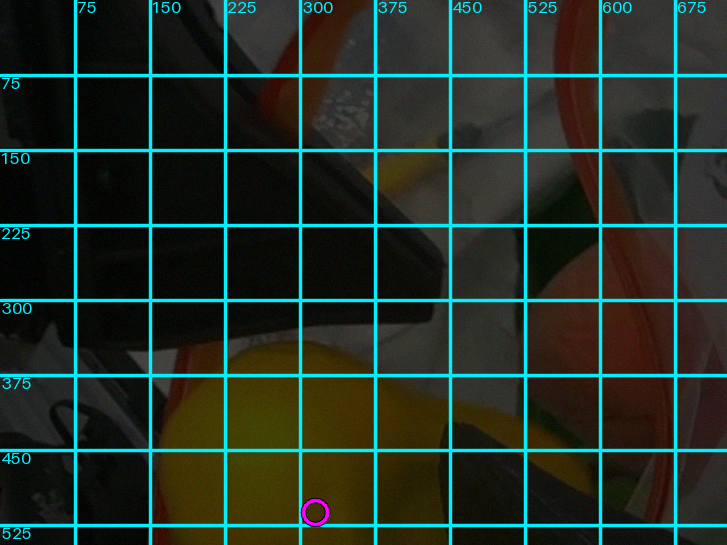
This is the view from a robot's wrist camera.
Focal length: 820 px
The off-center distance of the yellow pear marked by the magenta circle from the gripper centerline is 0.7 inches to the right.
